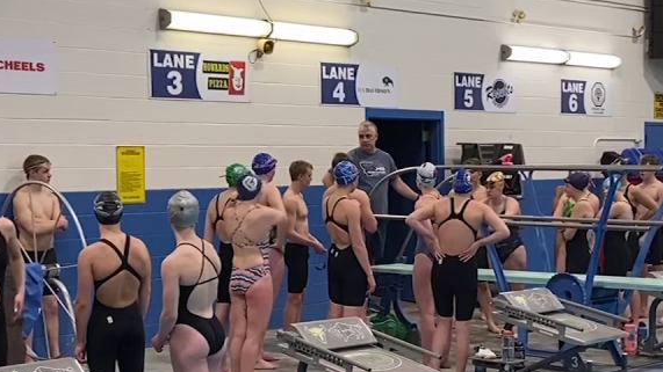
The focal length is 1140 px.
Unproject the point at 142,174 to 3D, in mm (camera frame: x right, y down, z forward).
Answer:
(-1707, -102, 10430)

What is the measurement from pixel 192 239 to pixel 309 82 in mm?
6365

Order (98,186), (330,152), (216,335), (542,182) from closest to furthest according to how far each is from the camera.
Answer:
(216,335)
(98,186)
(330,152)
(542,182)

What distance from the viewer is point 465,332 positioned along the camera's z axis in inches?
313

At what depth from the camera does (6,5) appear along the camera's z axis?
31.2ft

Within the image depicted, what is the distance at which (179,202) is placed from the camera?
5616mm

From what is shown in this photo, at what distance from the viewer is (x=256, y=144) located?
11360 mm

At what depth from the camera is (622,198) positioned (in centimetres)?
1032

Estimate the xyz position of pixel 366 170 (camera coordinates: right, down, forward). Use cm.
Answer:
(33, -14, 1073)

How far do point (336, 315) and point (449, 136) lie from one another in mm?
4644

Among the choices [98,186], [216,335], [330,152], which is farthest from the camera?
[330,152]

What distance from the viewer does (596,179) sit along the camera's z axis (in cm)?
1339

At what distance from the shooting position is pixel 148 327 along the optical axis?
10.5 meters

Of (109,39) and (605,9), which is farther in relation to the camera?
(605,9)

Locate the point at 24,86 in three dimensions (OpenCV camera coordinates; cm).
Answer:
(-253, -82, 963)

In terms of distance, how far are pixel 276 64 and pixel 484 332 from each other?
3377mm

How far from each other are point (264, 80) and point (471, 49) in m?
3.23

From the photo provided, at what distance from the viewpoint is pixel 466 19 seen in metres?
13.5

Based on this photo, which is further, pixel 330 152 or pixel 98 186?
pixel 330 152

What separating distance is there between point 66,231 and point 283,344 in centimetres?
354

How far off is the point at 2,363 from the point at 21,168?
3824 mm

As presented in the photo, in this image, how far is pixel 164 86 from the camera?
10594 millimetres

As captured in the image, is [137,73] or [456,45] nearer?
[137,73]
